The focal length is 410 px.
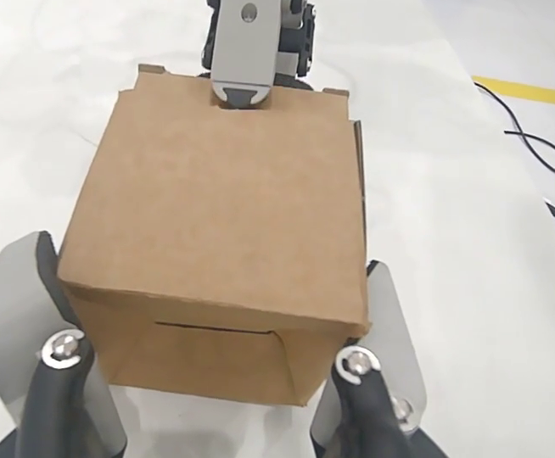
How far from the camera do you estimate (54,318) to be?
80 millimetres

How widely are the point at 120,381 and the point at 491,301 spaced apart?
0.199m

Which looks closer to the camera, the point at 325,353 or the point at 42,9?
the point at 325,353

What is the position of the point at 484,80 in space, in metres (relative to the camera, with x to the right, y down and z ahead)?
(0.779, -0.562, 1.681)

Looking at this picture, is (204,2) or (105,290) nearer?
(105,290)

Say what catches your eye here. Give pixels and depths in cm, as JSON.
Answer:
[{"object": "carton", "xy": [225, 218], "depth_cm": 10.8}]

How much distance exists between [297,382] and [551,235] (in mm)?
233

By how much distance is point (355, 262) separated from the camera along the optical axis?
0.106 m

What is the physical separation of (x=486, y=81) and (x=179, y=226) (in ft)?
6.080

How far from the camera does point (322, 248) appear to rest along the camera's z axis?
107 mm

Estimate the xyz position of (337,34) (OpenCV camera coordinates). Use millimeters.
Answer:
(52, -171, 380)

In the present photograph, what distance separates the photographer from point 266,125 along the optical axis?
0.451 feet

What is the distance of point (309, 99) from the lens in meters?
0.150

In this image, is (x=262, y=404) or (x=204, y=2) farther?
(x=204, y=2)

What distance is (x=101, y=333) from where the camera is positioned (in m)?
0.111

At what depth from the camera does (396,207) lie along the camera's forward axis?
0.859 feet

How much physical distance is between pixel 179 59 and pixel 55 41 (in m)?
0.089

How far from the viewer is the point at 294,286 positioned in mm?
98
